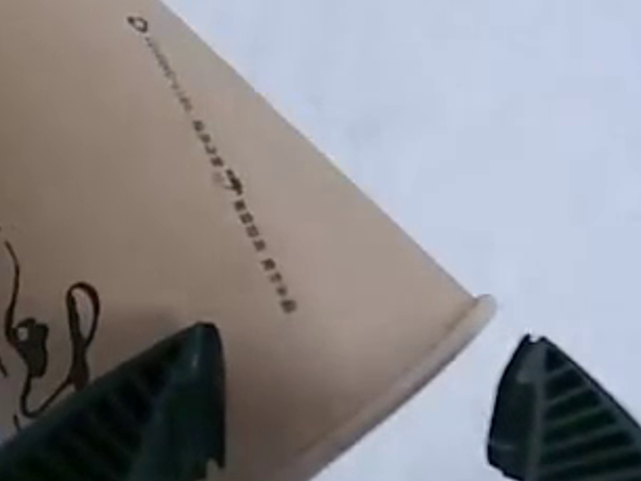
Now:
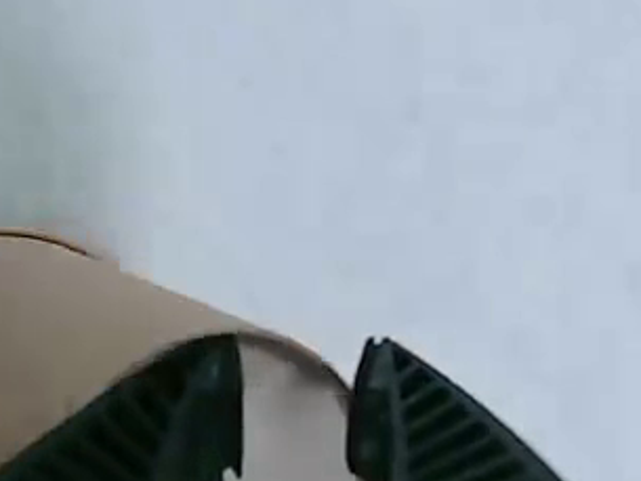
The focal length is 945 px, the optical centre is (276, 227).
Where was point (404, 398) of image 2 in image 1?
on the gripper
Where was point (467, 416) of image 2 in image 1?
on the gripper
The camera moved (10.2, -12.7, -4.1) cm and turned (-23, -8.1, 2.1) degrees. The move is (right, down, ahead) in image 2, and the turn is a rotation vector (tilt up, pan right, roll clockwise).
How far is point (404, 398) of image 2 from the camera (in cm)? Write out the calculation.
Match in image 1: it moves with the camera, so can't triangulate
Depth by eye ≈ 11.9 cm
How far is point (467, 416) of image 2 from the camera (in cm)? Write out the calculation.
Match in image 1: it moves with the camera, so can't triangulate
Depth by eye ≈ 11.4 cm
